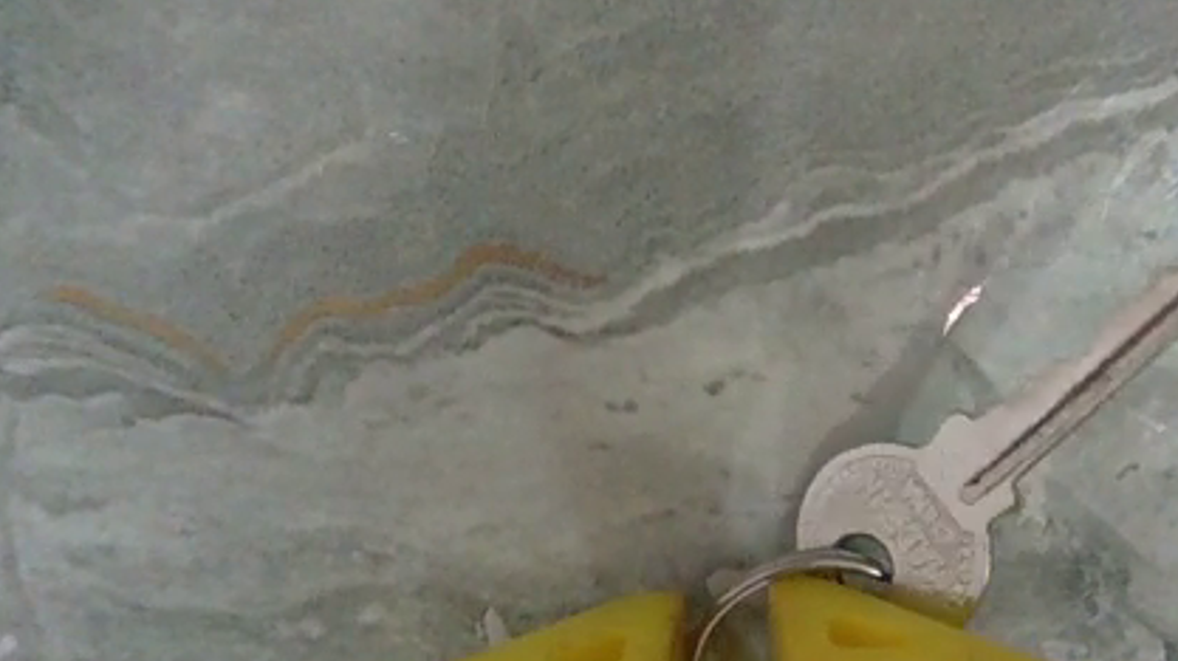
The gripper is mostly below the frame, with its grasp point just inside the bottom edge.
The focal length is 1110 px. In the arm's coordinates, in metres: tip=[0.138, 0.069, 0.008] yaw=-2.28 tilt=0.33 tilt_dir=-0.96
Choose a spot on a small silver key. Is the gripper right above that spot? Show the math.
Small silver key: at (998, 444)
Going straight down, the gripper lands at: (730, 638)
Gap right in the picture ~ 0.024 m
Gap up in the picture ~ 0.015 m
Picture right, in the arm's axes = (cos(yaw), sin(yaw)) = (cos(-2.28), sin(-2.28)) = (-0.651, -0.759)
Picture up, in the arm's axes = (-sin(yaw), cos(yaw)) = (0.759, -0.651)
Move = gap right * picture right + gap up * picture up = 0.024 * (-0.651, -0.759) + 0.015 * (0.759, -0.651) = (-0.004, -0.028) m
Target = tip + move = (0.138, 0.069) + (-0.004, -0.028) = (0.134, 0.041) m
Distance to move = sqrt((-0.004)**2 + (-0.028)**2) = 0.028 m
Lined up (within 0.02 m)? 0.028 >= 0.02, so no
